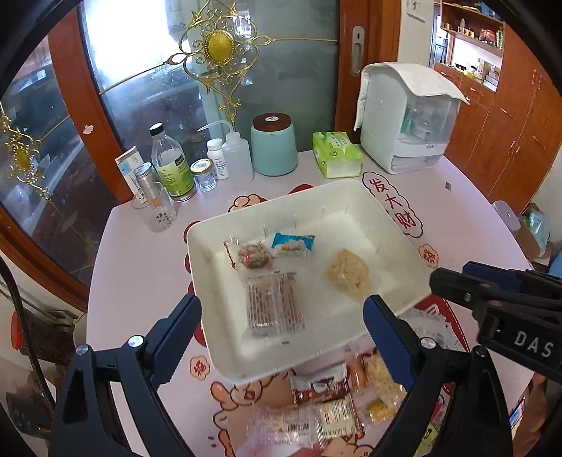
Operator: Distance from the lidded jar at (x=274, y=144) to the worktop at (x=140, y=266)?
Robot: Around 39.7cm, point to point.
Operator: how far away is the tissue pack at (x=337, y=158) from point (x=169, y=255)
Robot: Somewhere around 42.9cm.
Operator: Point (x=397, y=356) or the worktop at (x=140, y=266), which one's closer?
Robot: Point (x=397, y=356), by the look of it.
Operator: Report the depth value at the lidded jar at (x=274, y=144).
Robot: Around 44.8cm.
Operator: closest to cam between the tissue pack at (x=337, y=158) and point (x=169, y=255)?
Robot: Point (x=169, y=255) is closer to the camera.
